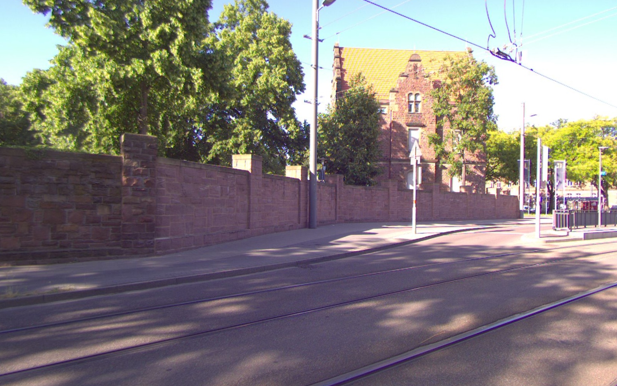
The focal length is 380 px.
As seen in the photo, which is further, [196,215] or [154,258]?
[196,215]

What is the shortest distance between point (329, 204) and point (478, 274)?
12984mm

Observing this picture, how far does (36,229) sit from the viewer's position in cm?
801

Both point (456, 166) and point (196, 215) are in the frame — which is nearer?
point (196, 215)

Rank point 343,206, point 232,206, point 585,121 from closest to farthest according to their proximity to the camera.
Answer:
1. point 232,206
2. point 343,206
3. point 585,121

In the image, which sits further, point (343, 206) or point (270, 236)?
point (343, 206)

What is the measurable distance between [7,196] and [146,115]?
429 inches

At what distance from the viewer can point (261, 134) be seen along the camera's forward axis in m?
33.0

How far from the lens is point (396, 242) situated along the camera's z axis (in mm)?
13435

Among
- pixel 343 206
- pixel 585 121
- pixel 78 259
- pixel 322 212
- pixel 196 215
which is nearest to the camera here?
pixel 78 259

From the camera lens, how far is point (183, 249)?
380 inches

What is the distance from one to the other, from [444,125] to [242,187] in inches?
1455

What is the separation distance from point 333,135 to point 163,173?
1771 centimetres

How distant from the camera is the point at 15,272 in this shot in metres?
6.91

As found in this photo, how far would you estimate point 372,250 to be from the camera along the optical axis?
11.3m

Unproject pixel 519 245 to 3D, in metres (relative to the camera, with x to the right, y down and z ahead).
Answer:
(7.25, 1.73, 12.84)

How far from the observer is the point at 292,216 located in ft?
53.2

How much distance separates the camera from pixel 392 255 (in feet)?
34.1

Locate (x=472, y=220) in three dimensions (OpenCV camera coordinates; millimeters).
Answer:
(11552, 1842, 26422)

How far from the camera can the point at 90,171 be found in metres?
8.52

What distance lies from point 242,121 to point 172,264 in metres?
25.6

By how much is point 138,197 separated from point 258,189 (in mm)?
5044

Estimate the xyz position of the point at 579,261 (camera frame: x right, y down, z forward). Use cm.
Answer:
(698, 169, 960)
